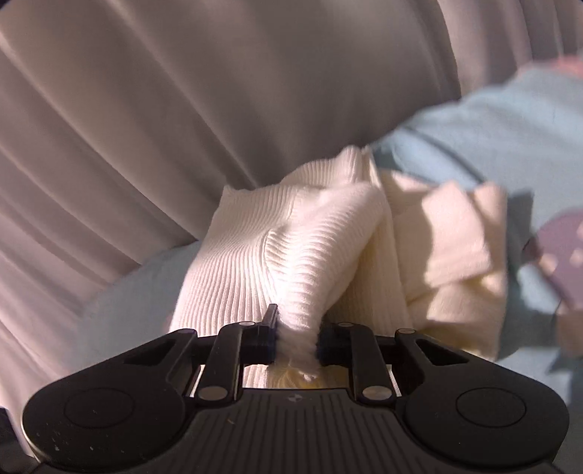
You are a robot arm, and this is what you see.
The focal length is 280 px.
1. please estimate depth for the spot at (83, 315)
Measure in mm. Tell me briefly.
Approximately 642 mm.
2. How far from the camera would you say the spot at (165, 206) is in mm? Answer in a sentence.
The spot at (165, 206) sits about 406 mm away.
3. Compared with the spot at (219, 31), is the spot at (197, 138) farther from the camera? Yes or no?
Yes
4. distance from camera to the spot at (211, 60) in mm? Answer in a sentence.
I'd say 287 mm.
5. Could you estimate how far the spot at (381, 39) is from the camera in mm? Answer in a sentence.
I'd estimate 272 mm.
